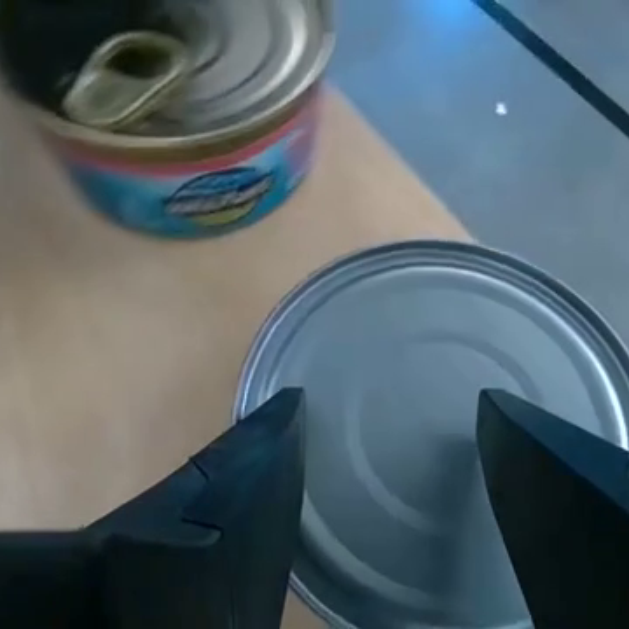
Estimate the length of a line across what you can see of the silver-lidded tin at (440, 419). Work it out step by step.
Actual span ≈ 8.0 cm
Endpoints: (297, 591), (556, 282)
Apparent span = sqrt((556 - 297)^2 + (591 - 282)^2) = 403 px
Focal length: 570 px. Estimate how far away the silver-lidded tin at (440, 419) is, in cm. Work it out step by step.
Depth = focal length * actual span / apparent span = 570 * 8.0 / 403 = 11.3 cm
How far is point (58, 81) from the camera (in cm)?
12.9
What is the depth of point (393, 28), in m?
1.70
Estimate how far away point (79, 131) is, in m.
0.12
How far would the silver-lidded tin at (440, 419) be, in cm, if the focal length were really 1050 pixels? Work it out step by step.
Depth = focal length * actual span / apparent span = 1050 * 8.0 / 403 = 20.8 cm
